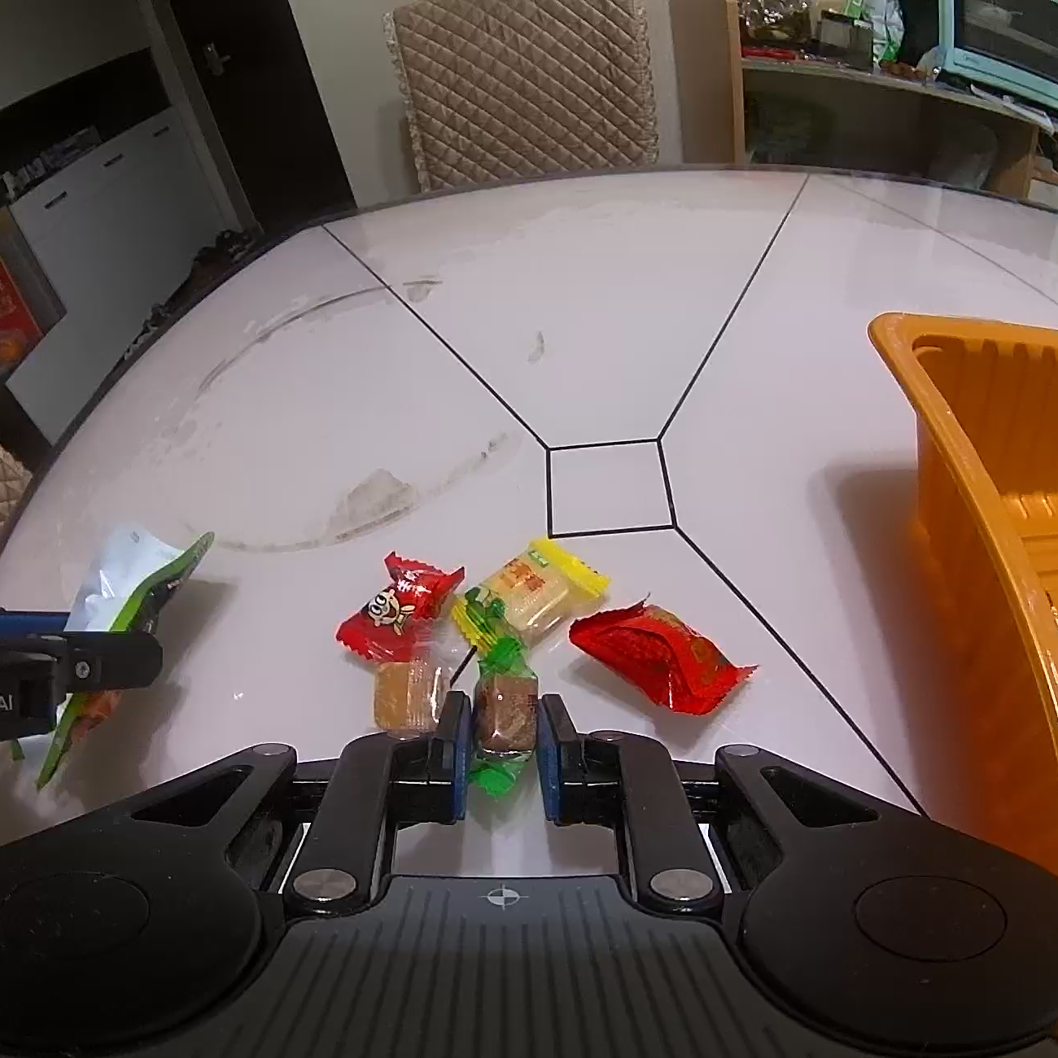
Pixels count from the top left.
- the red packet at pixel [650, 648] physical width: 0.8 in
